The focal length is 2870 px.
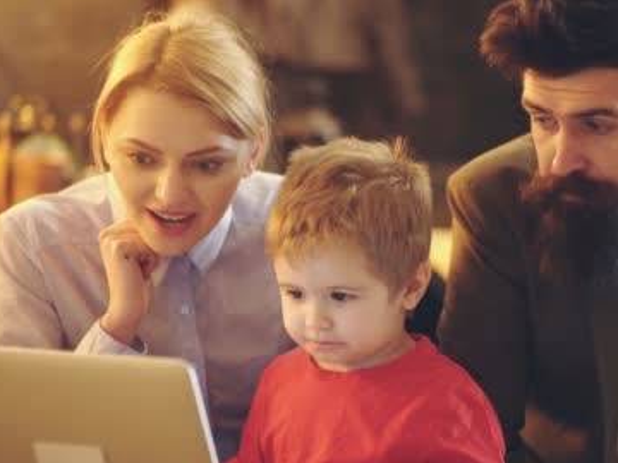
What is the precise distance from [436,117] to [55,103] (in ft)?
11.1

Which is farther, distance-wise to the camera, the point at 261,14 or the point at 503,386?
the point at 261,14

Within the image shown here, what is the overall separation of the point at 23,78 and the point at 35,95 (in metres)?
0.09

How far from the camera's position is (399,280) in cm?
364

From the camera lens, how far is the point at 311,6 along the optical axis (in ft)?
35.1

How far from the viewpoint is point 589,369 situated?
13.3ft

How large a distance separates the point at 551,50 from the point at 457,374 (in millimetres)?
478

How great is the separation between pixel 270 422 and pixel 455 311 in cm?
46

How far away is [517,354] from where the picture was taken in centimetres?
409

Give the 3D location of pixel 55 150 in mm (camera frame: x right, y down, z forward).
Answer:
(-669, -215, 7612)

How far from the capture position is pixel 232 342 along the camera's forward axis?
4.30 metres

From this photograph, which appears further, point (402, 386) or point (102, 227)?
point (102, 227)

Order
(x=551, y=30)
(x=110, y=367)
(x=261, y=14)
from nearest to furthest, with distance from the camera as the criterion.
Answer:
1. (x=110, y=367)
2. (x=551, y=30)
3. (x=261, y=14)

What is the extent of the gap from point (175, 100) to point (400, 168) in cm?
40

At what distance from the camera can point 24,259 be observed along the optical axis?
420 cm

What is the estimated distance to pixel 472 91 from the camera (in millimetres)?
12093

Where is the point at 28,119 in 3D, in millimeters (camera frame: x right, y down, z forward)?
(-764, -306, 7850)

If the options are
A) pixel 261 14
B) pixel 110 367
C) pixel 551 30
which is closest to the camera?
pixel 110 367

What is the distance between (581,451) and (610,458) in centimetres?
6

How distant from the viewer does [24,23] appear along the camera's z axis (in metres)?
8.50

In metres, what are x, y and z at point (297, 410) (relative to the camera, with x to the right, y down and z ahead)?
(-0.01, 0.23, 3.68)

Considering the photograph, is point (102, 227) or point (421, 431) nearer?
point (421, 431)

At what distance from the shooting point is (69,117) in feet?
28.6
